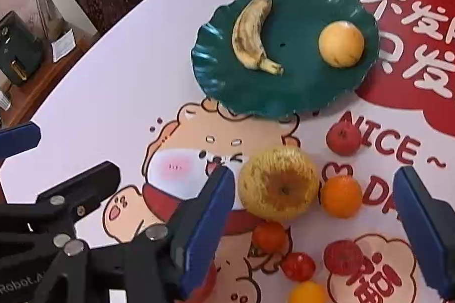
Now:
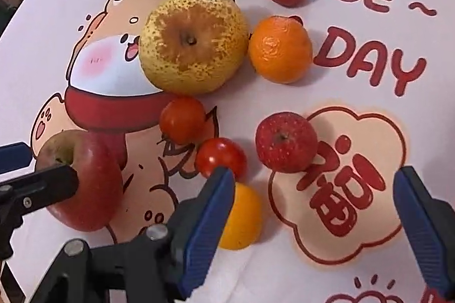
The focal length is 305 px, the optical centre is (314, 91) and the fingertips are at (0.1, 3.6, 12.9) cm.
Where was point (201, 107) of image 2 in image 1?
[283, 229]
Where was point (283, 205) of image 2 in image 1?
[336, 294]
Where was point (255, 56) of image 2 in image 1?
[327, 202]
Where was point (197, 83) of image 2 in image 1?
[285, 216]
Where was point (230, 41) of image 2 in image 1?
[311, 192]
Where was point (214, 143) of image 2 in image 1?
[295, 256]
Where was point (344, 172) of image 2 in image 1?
[377, 275]
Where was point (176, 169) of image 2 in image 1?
[259, 267]
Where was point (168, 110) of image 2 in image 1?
[259, 230]
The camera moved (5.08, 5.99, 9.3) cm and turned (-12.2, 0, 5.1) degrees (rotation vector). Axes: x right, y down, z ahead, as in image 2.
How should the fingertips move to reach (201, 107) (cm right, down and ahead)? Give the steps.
In image 1: (283, 229)
Lens distortion: large, but it mostly cancels out here
With the camera's turn undone = (283, 229) rotated by (12.2, 0, -5.1) degrees = (294, 159)
Parallax in x = 294 − 201 = 93 px
Pixels from centre = 294 − 314 = -20 px
Depth = (focal length × move right − pixels from centre × move ahead) ÷ parallax = (305 × 5.08 − (-20) × 9.3) ÷ 93 = (1549.4 − (-186)) ÷ 93 = 1735.4 ÷ 93 = 18.7 cm
Right of the camera ≈ -7.2 cm
Down from the camera ≈ 1.1 cm
From the fingertips = (right, down, depth) − fingertips = (-7.2, 1.1, 18.7) − (0.1, 3.6, 12.9) = (-7.3, -2.5, 5.8) cm
Would the fingertips close on that exact spot? no
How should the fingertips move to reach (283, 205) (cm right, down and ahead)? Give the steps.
In image 1: (336, 294)
Lens distortion: too large to triangulate
Depth ≈ 16.4 cm
Right of the camera ≈ -1.7 cm
Down from the camera ≈ 6.5 cm
From the fingertips = (right, down, depth) − fingertips = (-1.7, 6.5, 16.4) − (0.1, 3.6, 12.9) = (-1.8, 2.9, 3.5) cm
Would the fingertips close on that exact spot? no
